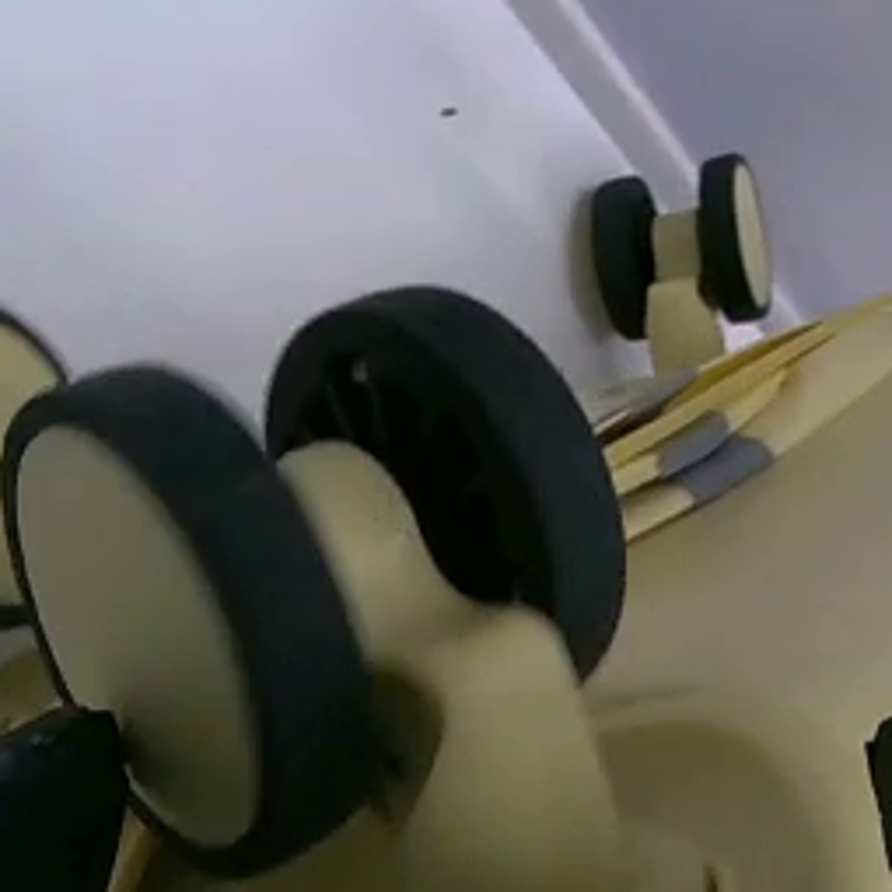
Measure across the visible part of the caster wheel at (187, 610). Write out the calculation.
Real size ≈ 5.0 cm
Edges: (81, 382), (300, 851)
Size in pixels = √((300 − 81)² + (851 − 382)²) = 518 px
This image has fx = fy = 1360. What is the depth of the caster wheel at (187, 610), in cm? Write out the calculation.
Distance = focal length × real size ÷ size in pixels = 1360 × 5.0 ÷ 518 = 13.1 cm
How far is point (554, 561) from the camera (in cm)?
14.0
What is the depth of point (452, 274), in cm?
39.0
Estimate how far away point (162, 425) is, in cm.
12.8
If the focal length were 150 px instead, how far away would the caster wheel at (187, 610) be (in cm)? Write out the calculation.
Distance = focal length × real size ÷ size in pixels = 150 × 5.0 ÷ 518 = 1.4 cm
